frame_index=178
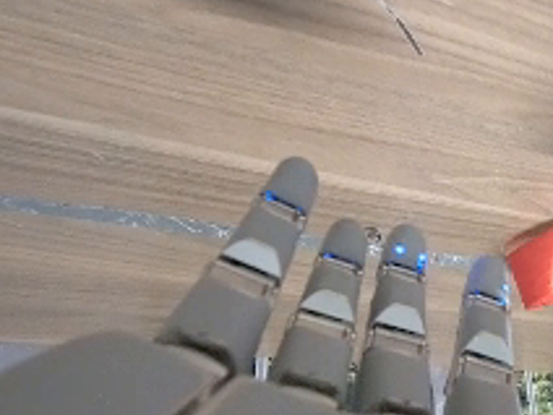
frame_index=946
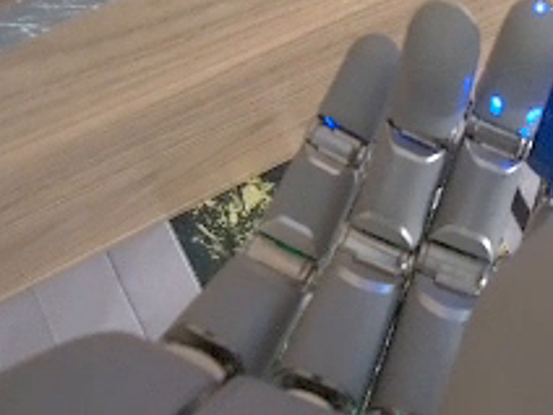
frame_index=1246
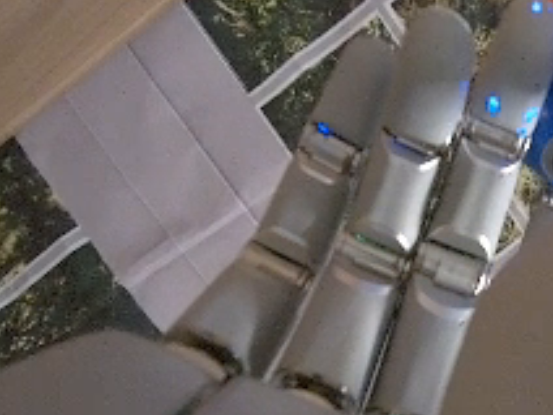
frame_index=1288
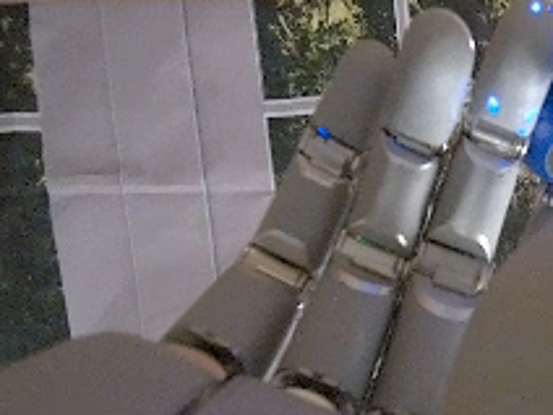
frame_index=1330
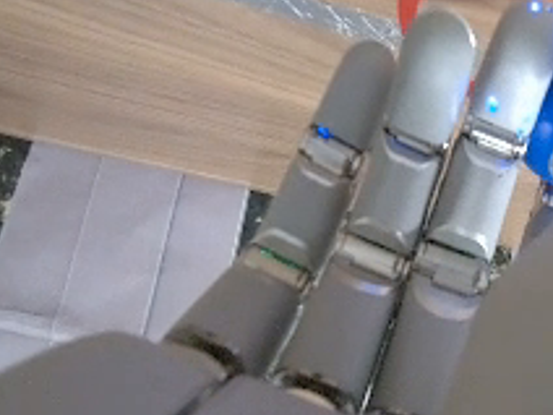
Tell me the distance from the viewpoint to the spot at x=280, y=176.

46.6 cm

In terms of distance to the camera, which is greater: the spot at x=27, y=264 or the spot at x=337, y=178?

the spot at x=27, y=264

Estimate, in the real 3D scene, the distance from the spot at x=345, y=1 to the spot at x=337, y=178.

15.1 cm

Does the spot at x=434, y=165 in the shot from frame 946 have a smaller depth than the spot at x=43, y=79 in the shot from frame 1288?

yes

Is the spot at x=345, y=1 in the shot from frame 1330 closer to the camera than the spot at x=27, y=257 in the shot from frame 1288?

yes

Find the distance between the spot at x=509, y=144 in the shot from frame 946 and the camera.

11.4 cm

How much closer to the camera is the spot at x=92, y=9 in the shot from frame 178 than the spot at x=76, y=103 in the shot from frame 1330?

15.5 cm

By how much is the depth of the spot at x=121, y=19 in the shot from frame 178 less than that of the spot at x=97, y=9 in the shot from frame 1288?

23.6 cm

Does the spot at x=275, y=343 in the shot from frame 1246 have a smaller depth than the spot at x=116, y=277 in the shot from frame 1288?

yes

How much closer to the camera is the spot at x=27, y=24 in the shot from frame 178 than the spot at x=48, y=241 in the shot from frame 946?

16.7 cm

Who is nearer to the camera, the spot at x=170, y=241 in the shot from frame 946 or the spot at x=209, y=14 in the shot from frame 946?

the spot at x=209, y=14 in the shot from frame 946

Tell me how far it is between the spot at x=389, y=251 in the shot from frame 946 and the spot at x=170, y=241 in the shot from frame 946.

41.4 cm

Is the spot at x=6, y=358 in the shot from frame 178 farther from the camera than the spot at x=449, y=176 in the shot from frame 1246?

yes

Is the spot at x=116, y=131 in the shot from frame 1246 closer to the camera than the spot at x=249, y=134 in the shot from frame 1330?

no

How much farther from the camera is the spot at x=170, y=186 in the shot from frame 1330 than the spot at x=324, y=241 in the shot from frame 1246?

40.4 cm

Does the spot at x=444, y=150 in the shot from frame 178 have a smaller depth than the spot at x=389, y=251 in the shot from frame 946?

no

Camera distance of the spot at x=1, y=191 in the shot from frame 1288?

50.9 cm

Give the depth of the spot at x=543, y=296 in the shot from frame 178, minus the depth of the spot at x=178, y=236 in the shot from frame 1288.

-10.1 cm

